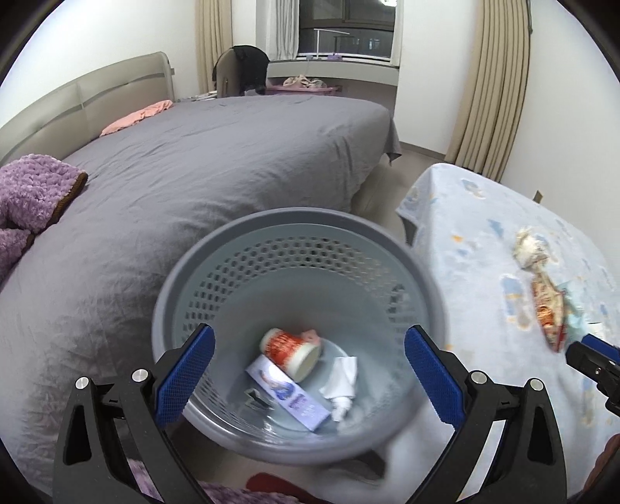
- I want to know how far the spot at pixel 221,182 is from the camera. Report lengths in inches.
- 13.4 inches
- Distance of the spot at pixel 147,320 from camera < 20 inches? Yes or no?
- yes
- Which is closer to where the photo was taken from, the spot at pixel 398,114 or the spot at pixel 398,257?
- the spot at pixel 398,257
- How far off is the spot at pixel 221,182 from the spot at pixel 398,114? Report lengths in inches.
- 77.8 inches
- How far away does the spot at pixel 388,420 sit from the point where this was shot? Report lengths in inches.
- 4.8 inches
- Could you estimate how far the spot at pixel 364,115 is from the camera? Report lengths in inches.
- 30.4 inches
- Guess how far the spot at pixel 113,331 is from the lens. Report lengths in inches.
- 7.5 inches
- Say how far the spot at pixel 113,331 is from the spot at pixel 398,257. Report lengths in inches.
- 13.1 inches
